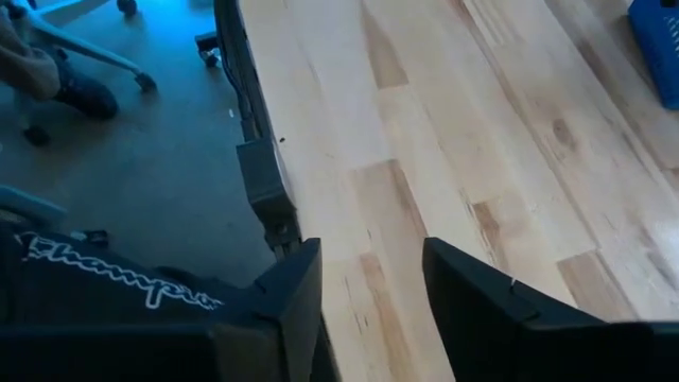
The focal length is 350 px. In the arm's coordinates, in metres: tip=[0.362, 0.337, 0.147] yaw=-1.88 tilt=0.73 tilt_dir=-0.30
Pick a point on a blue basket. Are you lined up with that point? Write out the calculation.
Blue basket: pixel (654, 20)
Going straight down, the gripper lands at: (362, 290)
Error right in the picture ≈ 0.284 m
Error up in the picture ≈ 0.250 m
Picture right, in the arm's axes = (cos(yaw), sin(yaw)) = (cos(-1.88), sin(-1.88)) = (-0.304, -0.953)
Picture up, in the arm's axes = (-sin(yaw), cos(yaw)) = (0.953, -0.304)
Move = error right × picture right + error up × picture up = 0.284 × (-0.304, -0.953) + 0.250 × (0.953, -0.304) = (0.152, -0.347) m
Goal = tip + move = (0.362, 0.337) + (0.152, -0.347) = (0.514, -0.010) m
Distance to move = √(0.152² + (-0.347)²) = 0.379 m
Lined up (within 0.02 m)? 0.379 ≥ 0.02, so no
